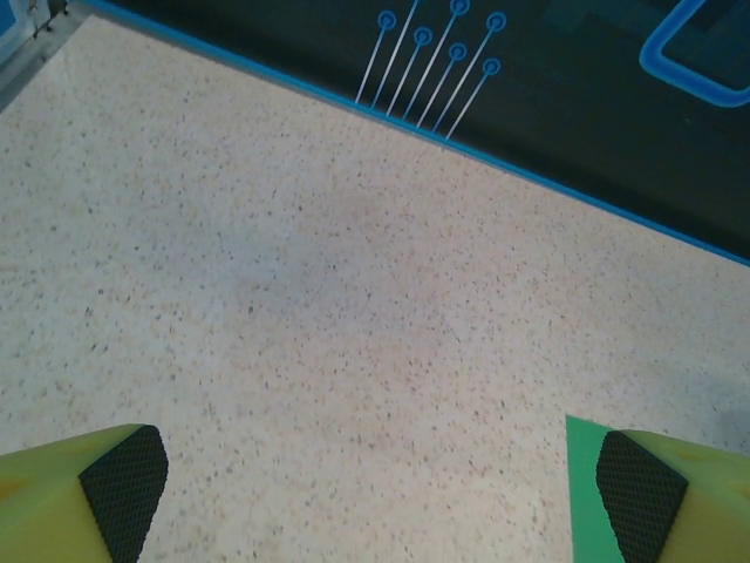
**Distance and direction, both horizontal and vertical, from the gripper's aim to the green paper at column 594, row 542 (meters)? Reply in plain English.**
Slide 0.160 m right and 0.253 m down.

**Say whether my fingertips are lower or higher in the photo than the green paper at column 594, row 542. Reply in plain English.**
In the photo, the fingertips appear higher than the green paper at column 594, row 542.

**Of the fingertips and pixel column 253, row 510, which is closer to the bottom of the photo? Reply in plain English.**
Pixel column 253, row 510 is nearer the bottom of the photo than the fingertips.

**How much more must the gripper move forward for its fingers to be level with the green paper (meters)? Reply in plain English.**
Roughly 0.146 m.

